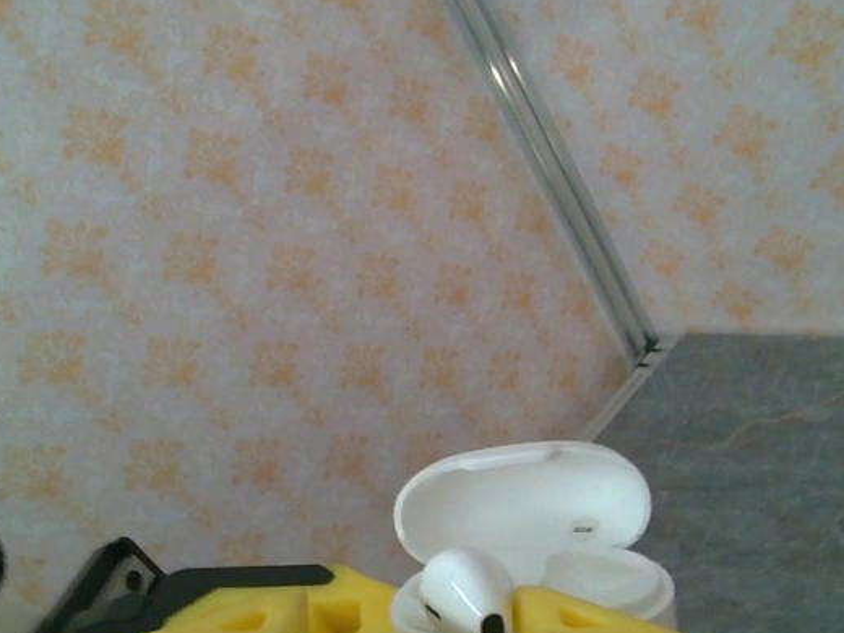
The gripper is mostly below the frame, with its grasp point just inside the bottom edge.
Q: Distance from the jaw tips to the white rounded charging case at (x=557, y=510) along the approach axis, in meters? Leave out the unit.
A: 0.025
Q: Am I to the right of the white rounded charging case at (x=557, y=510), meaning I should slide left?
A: No
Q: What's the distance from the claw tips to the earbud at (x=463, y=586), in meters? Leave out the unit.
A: 0.009
